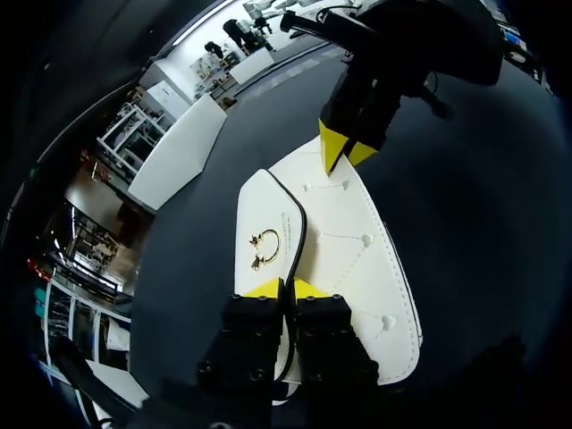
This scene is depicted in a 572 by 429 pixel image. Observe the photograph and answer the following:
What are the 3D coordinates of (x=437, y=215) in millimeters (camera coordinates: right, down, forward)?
(140, 3, 134)

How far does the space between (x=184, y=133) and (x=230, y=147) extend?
0.496 feet

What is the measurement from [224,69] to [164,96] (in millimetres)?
1769

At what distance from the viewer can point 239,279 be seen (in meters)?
0.152

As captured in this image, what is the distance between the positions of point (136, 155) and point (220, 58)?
3301mm

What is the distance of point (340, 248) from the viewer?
11.6 cm

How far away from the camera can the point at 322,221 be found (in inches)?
5.22

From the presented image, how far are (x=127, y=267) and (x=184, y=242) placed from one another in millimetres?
4375

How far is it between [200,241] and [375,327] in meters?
0.310

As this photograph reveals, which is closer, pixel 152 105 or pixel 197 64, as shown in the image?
pixel 152 105

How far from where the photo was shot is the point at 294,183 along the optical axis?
6.63 inches

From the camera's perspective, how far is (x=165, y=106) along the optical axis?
3271 millimetres

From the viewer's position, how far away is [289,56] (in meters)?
1.004

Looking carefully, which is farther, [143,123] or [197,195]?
[143,123]

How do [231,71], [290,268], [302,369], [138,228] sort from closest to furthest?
[302,369] → [290,268] → [231,71] → [138,228]

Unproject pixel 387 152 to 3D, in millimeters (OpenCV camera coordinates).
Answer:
(125, -74, 200)

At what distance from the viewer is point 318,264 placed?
118mm

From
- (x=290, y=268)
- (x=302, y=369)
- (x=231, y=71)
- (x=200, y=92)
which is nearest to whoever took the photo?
(x=302, y=369)

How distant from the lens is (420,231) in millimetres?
138

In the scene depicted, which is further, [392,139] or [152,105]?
[152,105]

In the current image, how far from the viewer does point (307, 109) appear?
0.364 metres

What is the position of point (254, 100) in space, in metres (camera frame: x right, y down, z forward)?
(-0.123, -0.442, 0.644)

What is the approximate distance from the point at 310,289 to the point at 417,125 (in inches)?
9.82
